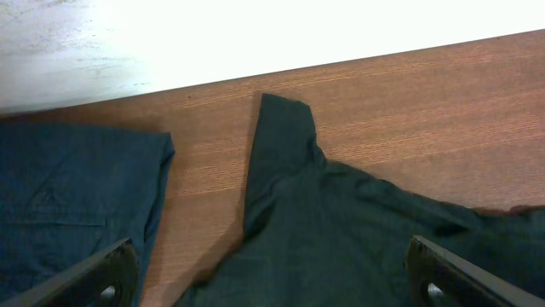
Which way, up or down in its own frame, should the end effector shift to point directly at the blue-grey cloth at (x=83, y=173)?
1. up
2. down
2
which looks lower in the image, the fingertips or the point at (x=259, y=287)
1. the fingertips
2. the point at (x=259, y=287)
2
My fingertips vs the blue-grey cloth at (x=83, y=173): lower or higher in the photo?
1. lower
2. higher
1
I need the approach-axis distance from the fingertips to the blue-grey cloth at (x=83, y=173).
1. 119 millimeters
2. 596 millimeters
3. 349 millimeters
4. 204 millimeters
4
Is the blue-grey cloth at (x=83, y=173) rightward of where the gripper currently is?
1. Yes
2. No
2
